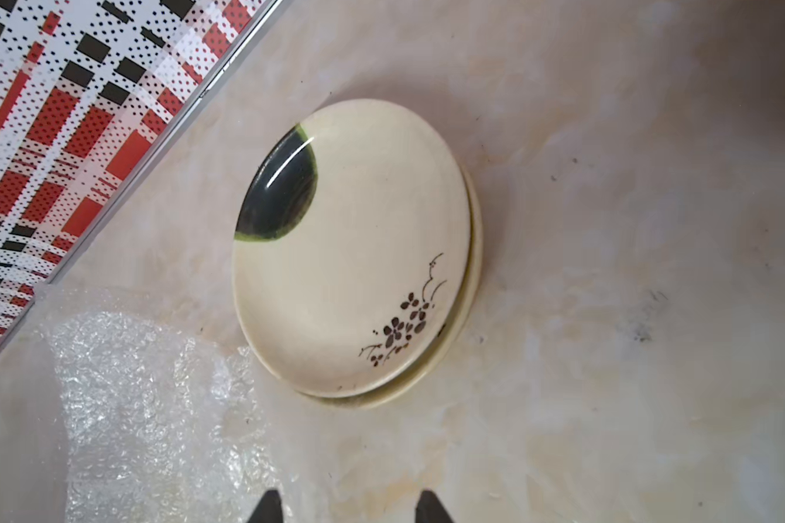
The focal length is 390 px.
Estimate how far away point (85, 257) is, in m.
0.454
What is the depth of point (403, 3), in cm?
25.8
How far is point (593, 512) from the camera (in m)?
0.162
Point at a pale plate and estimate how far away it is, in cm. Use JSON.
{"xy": [394, 388], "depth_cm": 20.0}
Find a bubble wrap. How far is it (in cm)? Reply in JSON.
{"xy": [172, 471], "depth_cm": 30.5}
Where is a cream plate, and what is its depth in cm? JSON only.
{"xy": [352, 244], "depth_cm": 23.6}
